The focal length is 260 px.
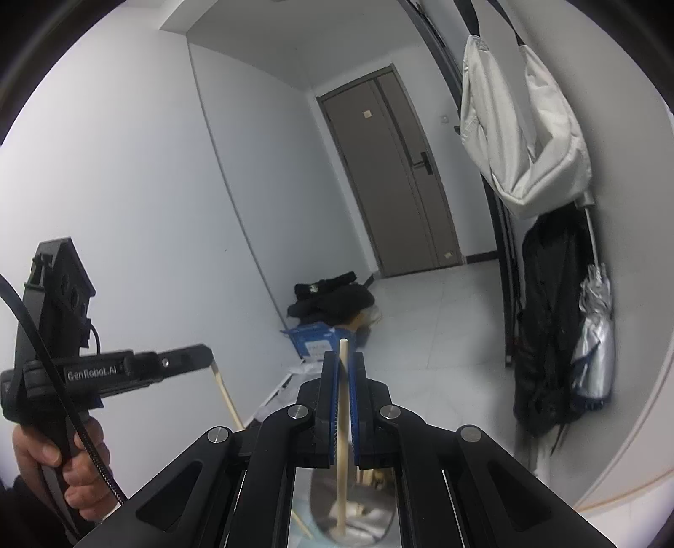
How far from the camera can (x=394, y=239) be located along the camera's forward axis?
2.442 meters

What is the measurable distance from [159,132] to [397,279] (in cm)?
222.0

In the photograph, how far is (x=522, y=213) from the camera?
0.949ft

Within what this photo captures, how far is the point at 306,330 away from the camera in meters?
1.348

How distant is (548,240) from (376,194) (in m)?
2.177

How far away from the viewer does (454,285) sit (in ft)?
6.249

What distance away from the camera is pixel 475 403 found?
853 millimetres

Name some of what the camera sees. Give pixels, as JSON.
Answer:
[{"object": "round pale wooden chopstick", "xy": [342, 421]}, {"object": "shiny metal holder", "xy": [354, 505]}]

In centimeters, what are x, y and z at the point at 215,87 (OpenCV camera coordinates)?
(-80.6, -127.9, 108.6)

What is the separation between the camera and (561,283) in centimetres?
27.9

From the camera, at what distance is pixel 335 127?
2.145m

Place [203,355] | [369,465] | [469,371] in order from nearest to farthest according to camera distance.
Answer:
1. [369,465]
2. [203,355]
3. [469,371]

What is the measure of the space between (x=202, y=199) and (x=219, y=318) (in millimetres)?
568

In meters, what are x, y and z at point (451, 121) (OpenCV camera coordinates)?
(0.893, -1.437, 1.703)

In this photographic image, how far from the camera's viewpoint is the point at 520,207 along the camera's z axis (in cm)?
27.9

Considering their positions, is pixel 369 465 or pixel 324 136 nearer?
pixel 369 465

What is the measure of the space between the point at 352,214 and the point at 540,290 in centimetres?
227.9

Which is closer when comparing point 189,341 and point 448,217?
point 189,341
